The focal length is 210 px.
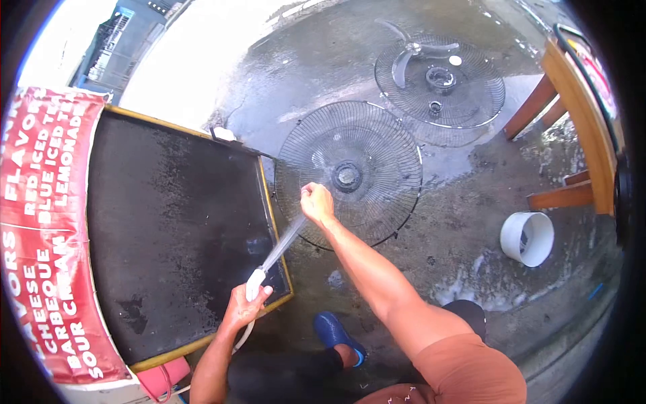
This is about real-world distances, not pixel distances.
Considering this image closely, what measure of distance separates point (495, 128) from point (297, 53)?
105.3 cm

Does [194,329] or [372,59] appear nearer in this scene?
[194,329]

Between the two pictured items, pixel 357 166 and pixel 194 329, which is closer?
pixel 194 329

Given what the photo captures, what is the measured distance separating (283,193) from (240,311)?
0.49m

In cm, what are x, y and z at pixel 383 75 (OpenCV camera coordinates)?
(27.2, -48.8, 67.6)

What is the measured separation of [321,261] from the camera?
2.404ft

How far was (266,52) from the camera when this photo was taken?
1114 millimetres

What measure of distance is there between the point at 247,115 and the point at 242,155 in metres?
0.42

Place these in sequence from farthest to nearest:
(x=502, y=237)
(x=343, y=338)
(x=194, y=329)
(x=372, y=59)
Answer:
1. (x=372, y=59)
2. (x=343, y=338)
3. (x=502, y=237)
4. (x=194, y=329)

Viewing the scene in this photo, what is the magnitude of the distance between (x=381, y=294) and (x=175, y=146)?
0.61m

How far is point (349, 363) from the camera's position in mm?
545

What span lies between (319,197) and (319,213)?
48 mm

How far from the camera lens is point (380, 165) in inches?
26.17

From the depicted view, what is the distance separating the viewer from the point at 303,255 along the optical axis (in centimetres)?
76.6

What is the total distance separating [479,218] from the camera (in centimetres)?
50.2

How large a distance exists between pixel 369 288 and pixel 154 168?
55.0cm

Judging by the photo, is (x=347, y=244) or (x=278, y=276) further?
(x=278, y=276)

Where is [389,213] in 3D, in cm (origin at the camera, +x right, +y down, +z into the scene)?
(24.2, 4.5, 63.4)

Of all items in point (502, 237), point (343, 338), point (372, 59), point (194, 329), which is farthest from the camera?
point (372, 59)

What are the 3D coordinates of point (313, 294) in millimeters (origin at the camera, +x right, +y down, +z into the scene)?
(-3, 358, 723)

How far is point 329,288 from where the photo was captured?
70.0 centimetres

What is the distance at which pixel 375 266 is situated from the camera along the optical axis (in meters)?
0.34

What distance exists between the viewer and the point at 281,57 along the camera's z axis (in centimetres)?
101.7
